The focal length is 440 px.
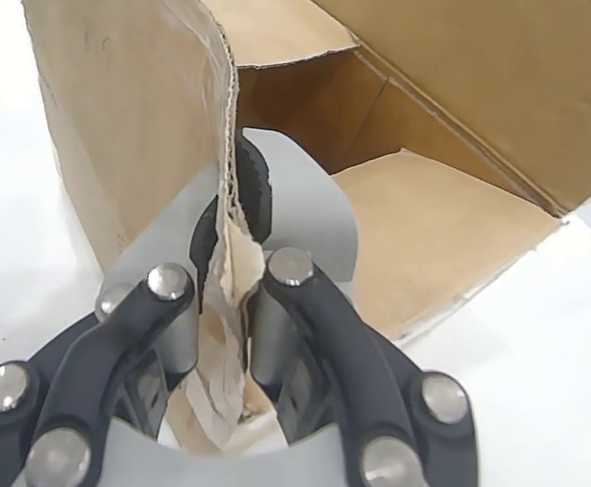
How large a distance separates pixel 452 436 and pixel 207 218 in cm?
6.4

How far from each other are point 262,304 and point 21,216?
1.275 ft

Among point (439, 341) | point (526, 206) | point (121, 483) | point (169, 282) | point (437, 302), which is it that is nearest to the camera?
point (121, 483)

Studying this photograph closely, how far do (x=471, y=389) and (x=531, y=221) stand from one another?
6.97 inches

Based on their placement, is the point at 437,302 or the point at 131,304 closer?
the point at 131,304

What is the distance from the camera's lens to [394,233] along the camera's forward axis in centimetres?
26.8

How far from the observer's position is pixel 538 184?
27.9 centimetres

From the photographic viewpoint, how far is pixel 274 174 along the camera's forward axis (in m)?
0.10

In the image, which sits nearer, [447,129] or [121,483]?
[121,483]

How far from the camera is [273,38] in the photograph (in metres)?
0.32

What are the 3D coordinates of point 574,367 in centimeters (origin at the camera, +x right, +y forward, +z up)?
(24.0, 42.7, -10.7)

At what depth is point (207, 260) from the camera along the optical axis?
0.10m

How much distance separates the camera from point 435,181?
30.5 centimetres

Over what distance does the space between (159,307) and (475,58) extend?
28.1 cm

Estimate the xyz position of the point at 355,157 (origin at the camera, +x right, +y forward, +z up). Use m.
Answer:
(0.049, 0.387, 0.074)

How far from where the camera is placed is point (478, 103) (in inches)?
11.46

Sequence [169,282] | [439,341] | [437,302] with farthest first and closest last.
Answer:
[439,341] > [437,302] > [169,282]

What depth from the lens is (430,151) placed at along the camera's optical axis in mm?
326

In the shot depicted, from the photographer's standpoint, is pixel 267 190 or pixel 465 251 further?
pixel 465 251

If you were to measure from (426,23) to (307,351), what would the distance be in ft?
0.96

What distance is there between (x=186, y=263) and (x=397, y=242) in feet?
0.62

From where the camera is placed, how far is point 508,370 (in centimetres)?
41.4

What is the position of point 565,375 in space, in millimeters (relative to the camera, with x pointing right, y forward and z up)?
(229, 422, -113)
